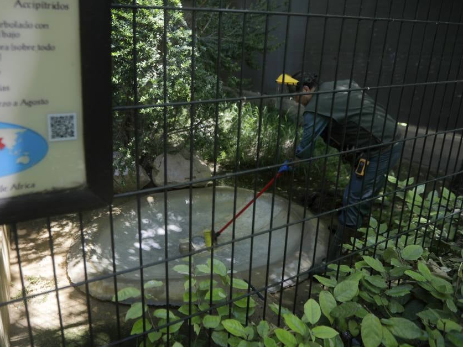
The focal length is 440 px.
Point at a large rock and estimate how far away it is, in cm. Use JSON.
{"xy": [180, 170], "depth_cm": 398.8}
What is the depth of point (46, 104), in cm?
114.5
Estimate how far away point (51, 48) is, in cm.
112.9
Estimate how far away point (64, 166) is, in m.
1.179
